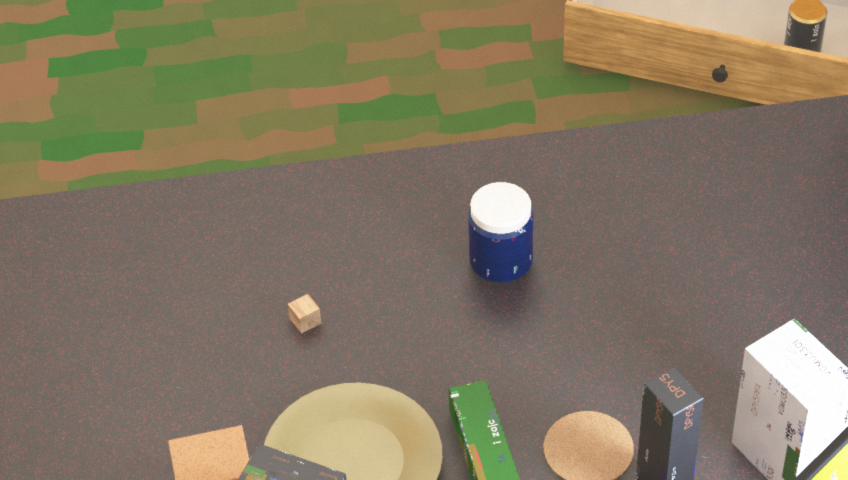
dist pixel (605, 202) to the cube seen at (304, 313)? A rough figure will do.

0.4 m

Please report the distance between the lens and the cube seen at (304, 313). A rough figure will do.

2.3 m

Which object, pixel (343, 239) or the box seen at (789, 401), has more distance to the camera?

Pixel (343, 239)

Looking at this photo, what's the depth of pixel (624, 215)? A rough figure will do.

2.4 m

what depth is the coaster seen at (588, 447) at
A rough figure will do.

2.2 m

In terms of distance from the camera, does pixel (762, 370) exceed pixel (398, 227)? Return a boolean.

False

